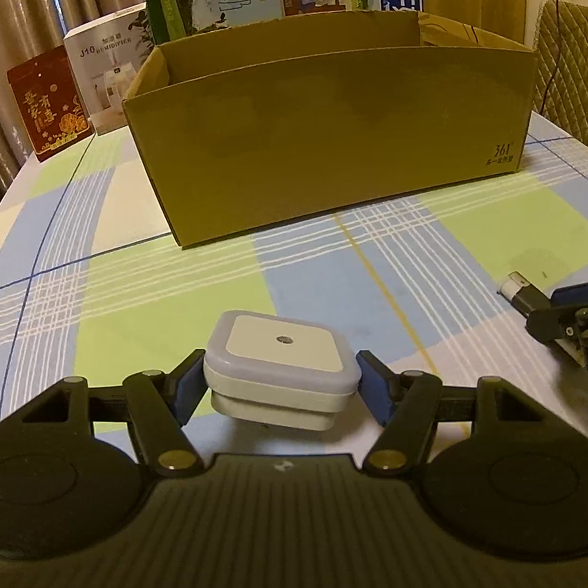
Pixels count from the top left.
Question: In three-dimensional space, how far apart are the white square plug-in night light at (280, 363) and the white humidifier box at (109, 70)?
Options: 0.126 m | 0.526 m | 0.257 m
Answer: 0.526 m

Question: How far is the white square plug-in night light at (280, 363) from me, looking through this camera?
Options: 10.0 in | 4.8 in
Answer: 4.8 in

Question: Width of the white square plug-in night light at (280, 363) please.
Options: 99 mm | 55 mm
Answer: 55 mm

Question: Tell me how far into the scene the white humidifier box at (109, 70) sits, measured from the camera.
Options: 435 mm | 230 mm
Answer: 435 mm

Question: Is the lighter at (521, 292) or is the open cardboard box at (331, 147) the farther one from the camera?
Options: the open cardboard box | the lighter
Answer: the open cardboard box

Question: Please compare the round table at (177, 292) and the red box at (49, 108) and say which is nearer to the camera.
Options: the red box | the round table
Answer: the round table

